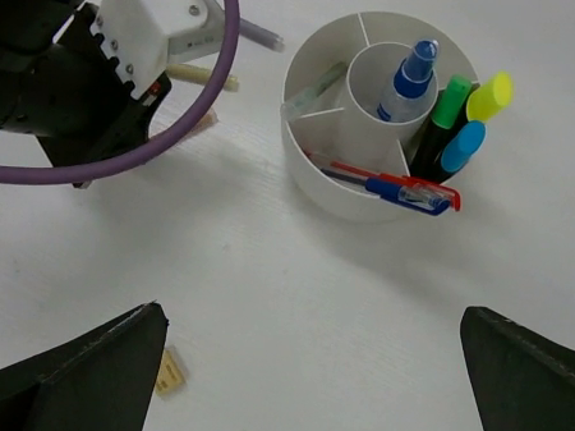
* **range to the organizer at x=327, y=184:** 35.6 centimeters
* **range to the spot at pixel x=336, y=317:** 41.2 centimeters
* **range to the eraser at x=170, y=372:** 38.7 centimeters
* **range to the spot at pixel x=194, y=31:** 29.2 centimeters
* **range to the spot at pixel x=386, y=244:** 42.9 centimeters
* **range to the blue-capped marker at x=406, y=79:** 32.3 centimeters
